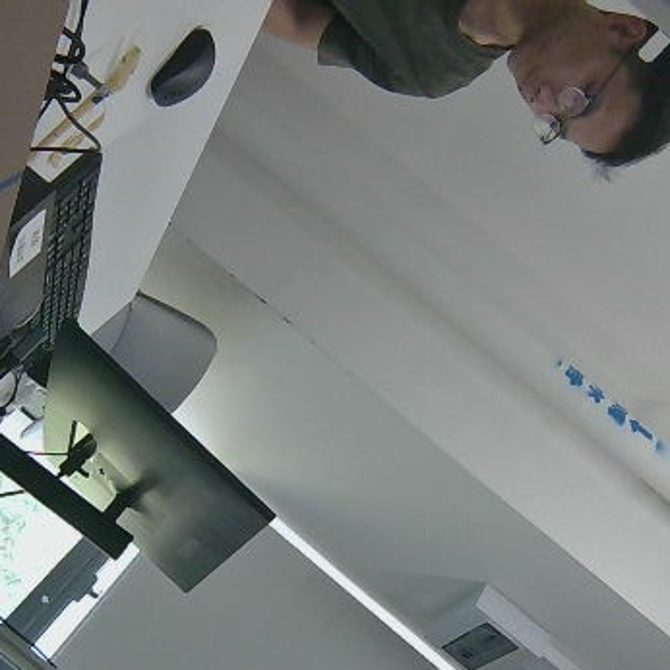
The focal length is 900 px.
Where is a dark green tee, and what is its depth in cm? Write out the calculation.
Position in the image: (409, 47)
Endpoints: (320, 48), (494, 48)
Span in pixels = 494 - 320 = 174 px
Real span: about 28.2 cm
Distance from the camera = focal length * real span / span in pixels = 900 * 28.2 / 174 = 145.9 cm
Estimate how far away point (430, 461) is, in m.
2.41
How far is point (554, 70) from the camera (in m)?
1.31
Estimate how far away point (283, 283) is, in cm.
240.6
